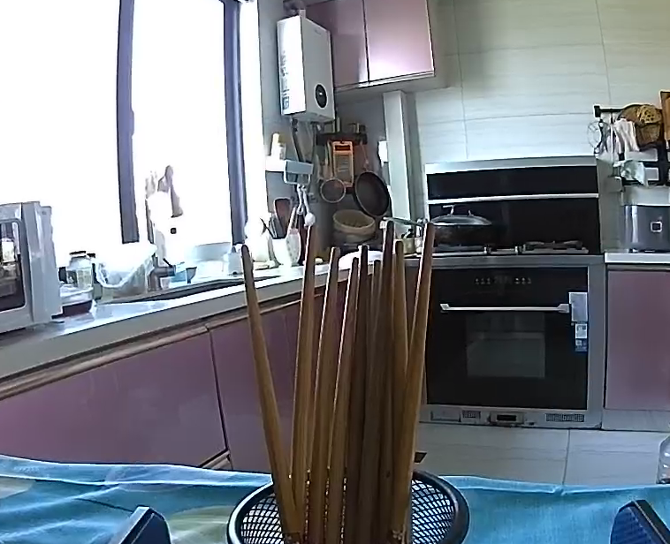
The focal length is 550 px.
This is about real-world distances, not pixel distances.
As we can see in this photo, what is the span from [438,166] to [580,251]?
0.924 m

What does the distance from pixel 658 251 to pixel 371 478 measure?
7.756 feet

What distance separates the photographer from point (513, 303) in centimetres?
225.7

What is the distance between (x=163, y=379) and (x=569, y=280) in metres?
1.715

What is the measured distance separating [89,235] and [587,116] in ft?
7.786

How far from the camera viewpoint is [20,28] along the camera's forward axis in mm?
1412

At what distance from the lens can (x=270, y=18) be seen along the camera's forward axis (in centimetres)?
256.6

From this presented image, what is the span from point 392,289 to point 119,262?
1.549 m

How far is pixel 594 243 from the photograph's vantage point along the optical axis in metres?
2.425

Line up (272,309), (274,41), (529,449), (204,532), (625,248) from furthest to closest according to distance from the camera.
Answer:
1. (274,41)
2. (625,248)
3. (529,449)
4. (272,309)
5. (204,532)

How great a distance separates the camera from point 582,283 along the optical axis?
2.113 meters

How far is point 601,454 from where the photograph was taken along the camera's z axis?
1.892 metres

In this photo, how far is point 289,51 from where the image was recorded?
2.580 metres

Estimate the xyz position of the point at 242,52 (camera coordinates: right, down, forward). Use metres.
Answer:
(-0.466, -1.094, 2.512)

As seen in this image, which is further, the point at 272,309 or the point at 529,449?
the point at 529,449

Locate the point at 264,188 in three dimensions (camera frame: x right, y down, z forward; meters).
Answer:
(-0.327, -0.392, 2.499)

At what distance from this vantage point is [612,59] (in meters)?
2.449

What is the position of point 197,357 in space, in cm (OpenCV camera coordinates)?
(-31.4, 18.6, 119.9)

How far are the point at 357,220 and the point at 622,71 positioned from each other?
1.650 metres

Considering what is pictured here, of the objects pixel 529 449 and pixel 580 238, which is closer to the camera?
pixel 529 449

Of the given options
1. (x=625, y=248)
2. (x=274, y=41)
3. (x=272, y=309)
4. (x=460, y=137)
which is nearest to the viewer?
(x=272, y=309)

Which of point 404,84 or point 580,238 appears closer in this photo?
point 580,238

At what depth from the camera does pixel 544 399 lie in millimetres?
2234
